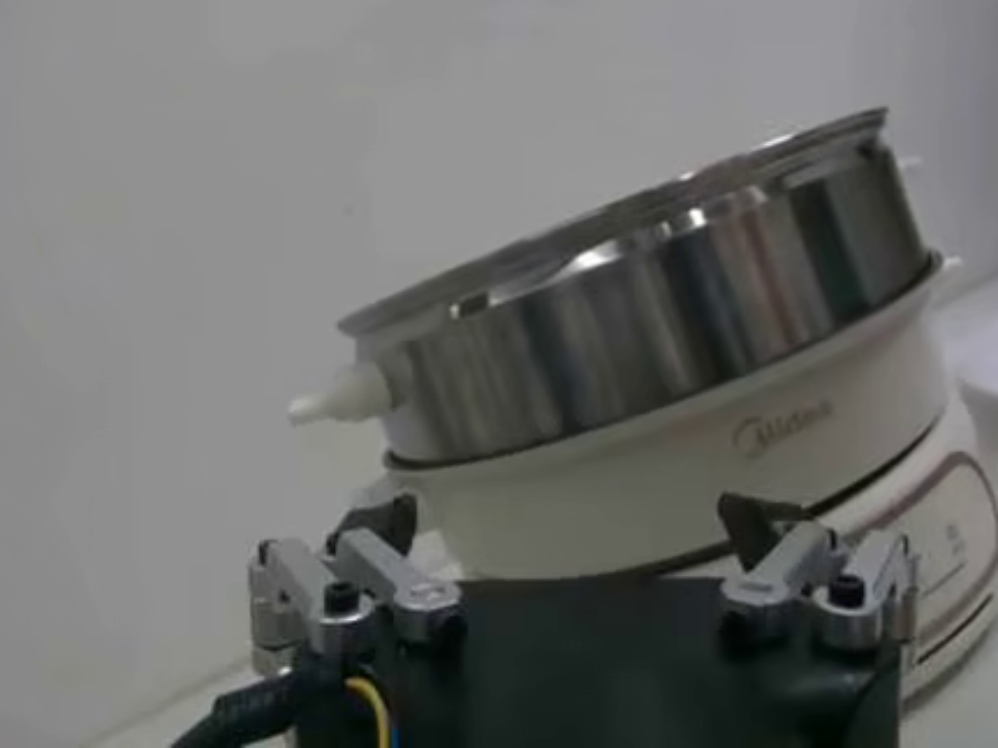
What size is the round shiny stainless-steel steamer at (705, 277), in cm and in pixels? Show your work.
Real span ≈ 22.7 cm
Endpoints: (394, 398), (906, 201)
Span in pixels = sqrt((906 - 394)^2 + (398 - 201)^2) = 549 px
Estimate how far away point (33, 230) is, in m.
0.60
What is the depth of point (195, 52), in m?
0.63
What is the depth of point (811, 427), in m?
0.27
